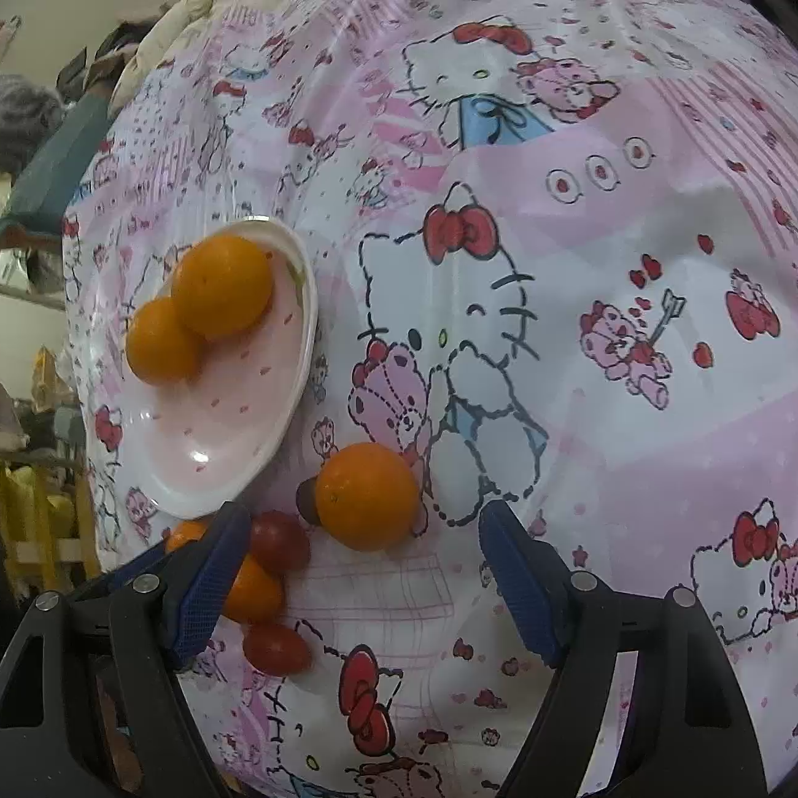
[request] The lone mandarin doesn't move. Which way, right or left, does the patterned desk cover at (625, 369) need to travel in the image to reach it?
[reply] left
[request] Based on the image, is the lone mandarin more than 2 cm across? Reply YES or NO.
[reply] YES
